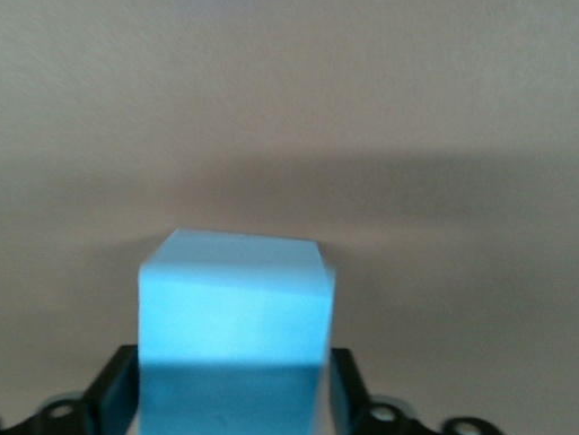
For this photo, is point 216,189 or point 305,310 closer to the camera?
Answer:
point 305,310
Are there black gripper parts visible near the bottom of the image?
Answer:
Yes, there are.
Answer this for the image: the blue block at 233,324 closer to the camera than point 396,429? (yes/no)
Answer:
no
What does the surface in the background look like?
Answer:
It is a plain greyish-beige surface with soft, darker shadows across it.
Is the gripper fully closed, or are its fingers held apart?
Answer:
Its fingers are held apart.
